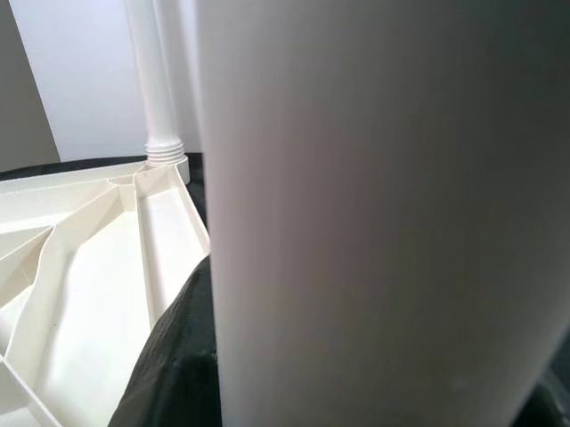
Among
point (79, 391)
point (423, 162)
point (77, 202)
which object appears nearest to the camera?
point (423, 162)

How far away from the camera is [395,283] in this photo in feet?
0.18

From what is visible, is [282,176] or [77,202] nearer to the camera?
[282,176]

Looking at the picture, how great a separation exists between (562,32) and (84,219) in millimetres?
458

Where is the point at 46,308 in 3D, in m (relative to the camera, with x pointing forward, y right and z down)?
(0.284, -0.189, 0.079)

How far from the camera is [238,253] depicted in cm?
6.2

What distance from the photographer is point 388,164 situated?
50 mm

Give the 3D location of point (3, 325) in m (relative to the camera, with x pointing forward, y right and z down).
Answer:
(0.270, -0.212, 0.088)

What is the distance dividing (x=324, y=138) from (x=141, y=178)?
49.1 centimetres

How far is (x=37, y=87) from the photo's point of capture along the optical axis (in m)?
0.53

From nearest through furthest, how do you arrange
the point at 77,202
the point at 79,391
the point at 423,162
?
1. the point at 423,162
2. the point at 79,391
3. the point at 77,202

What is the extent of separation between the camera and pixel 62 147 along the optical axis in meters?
0.56

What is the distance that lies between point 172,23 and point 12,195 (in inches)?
11.55

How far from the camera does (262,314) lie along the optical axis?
0.06 metres

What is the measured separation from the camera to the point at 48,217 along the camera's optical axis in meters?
0.43

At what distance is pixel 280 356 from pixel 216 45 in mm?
52

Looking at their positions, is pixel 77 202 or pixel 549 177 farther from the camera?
pixel 77 202

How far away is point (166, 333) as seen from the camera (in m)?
0.07

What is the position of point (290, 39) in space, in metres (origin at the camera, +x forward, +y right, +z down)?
(0.048, 0.001, -0.023)

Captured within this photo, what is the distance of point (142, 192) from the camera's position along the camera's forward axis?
1.627 feet

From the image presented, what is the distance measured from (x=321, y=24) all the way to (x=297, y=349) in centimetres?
5.1

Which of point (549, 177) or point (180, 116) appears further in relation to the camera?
point (180, 116)

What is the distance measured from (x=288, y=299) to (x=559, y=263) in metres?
0.04
